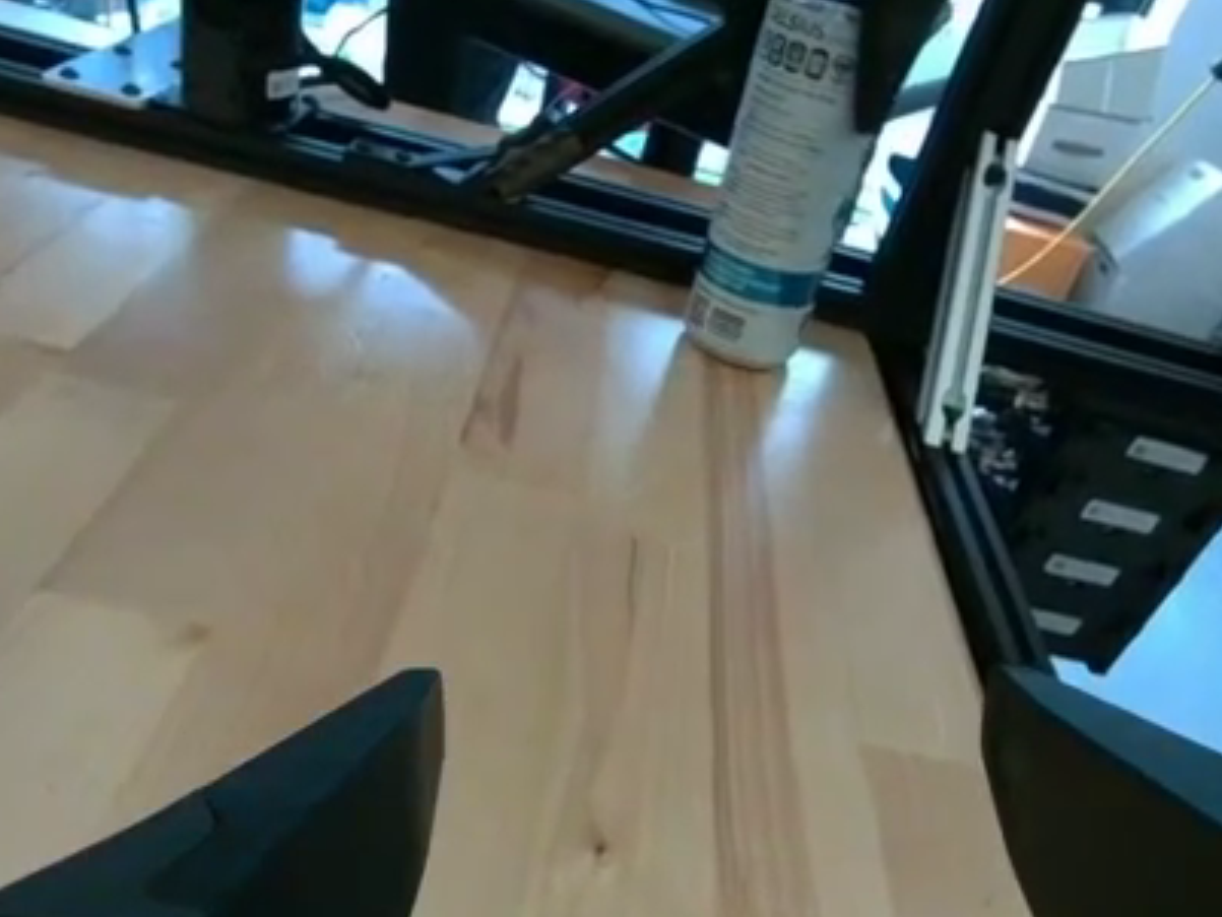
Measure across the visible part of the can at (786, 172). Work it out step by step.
Actual size ≈ 5.7 cm
Endpoints: (729, 158), (859, 191)
Size in pixels = √((859 - 729)² + (191 - 158)²) = 134 px
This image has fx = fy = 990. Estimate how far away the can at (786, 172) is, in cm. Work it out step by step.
Distance from the camera = focal length · actual size / size in pixels = 990 · 5.7 / 134 = 42.1 cm
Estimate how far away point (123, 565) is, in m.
0.28
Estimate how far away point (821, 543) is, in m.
0.37
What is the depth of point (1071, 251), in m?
2.85
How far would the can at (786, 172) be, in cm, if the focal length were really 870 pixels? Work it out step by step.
Distance from the camera = focal length · actual size / size in pixels = 870 · 5.7 / 134 = 37.0 cm
